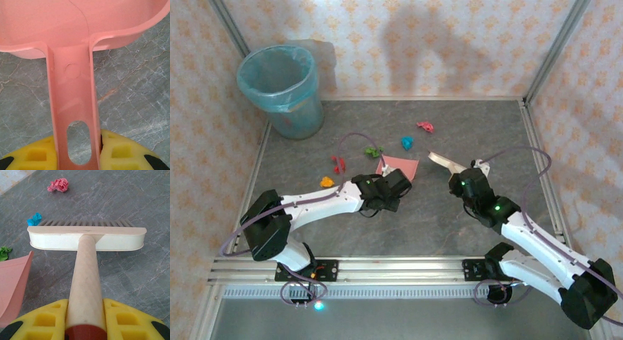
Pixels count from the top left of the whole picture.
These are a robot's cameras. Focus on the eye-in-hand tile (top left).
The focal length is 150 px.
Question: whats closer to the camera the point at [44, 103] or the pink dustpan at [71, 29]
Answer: the pink dustpan at [71, 29]

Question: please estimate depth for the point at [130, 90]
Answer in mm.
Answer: 175 mm

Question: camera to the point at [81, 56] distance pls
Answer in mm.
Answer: 84 mm

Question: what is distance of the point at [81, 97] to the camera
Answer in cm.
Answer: 8 cm

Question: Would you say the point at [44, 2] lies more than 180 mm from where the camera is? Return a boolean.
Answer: false

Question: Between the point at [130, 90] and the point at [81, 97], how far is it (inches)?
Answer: 4 in

